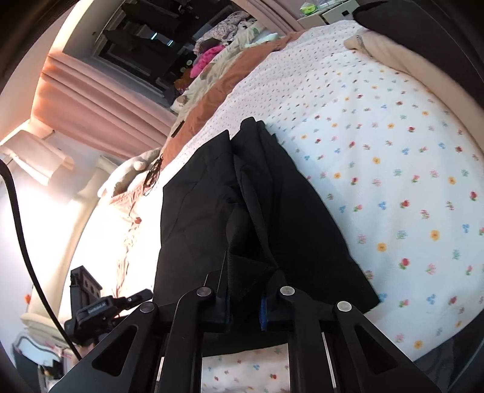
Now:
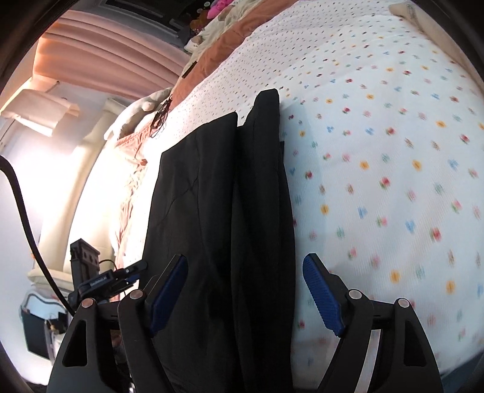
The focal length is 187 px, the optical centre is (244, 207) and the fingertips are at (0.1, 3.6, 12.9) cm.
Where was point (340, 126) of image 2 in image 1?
[314, 154]
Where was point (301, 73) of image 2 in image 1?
[279, 120]
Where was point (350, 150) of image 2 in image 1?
[325, 168]
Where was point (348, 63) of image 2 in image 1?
[315, 103]
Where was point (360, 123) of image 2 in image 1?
[329, 146]
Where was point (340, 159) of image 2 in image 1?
[319, 177]
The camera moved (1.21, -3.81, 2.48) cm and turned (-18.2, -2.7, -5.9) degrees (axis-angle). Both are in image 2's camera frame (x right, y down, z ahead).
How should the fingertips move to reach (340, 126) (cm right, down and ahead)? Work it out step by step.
In image 1: (314, 154)
Lens distortion: too large to triangulate
Depth by eye ≈ 14.5 cm
Right of the camera ≈ 8.9 cm
Down from the camera ≈ -7.5 cm
Offset = (right, down, depth) - fingertips = (8.9, -7.5, 14.5) - (0.1, 3.6, 12.9) = (8.8, -11.1, 1.6) cm
Would closing now pinch that exact spot? no
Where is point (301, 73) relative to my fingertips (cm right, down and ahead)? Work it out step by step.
In image 1: (279, 120)
Lens distortion: too large to triangulate
Depth by eye ≈ 21.1 cm
Right of the camera ≈ 8.4 cm
Down from the camera ≈ -19.5 cm
Offset = (right, down, depth) - fingertips = (8.4, -19.5, 21.1) - (0.1, 3.6, 12.9) = (8.3, -23.1, 8.2) cm
Would closing now pinch that exact spot? no
